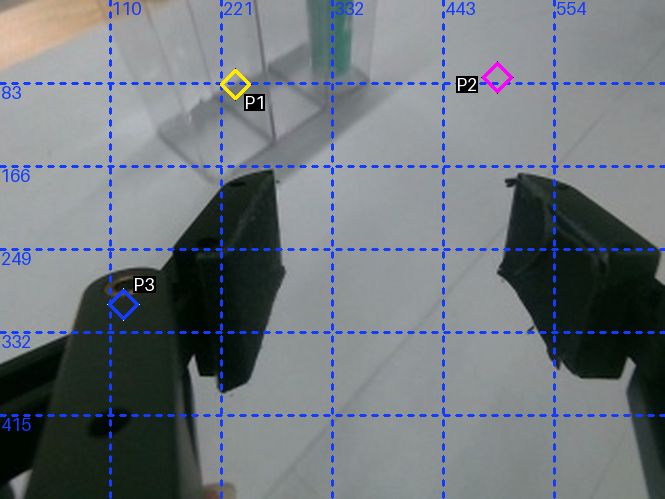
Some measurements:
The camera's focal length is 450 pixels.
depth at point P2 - 29.4 cm.
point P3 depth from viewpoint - 7.5 cm.
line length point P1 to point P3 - 18.0 cm.
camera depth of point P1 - 22.9 cm.
